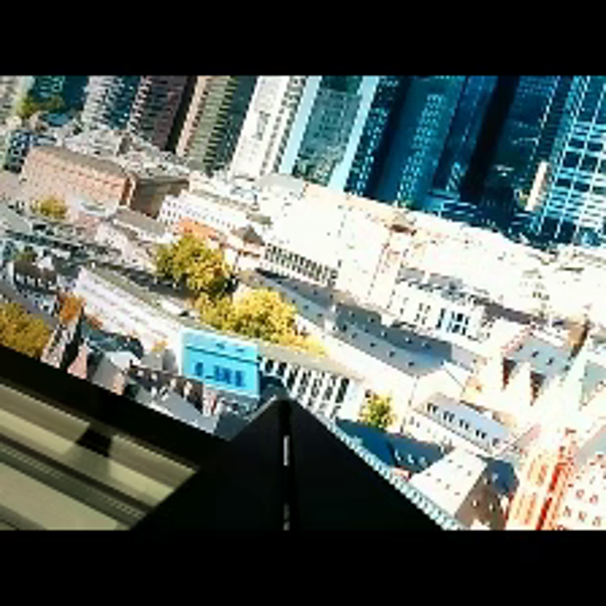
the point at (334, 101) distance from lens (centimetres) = 50.5
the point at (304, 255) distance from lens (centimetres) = 49.9
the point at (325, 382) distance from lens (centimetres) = 48.6
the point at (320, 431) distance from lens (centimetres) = 14.2
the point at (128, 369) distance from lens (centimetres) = 53.6
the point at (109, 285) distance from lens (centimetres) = 54.8
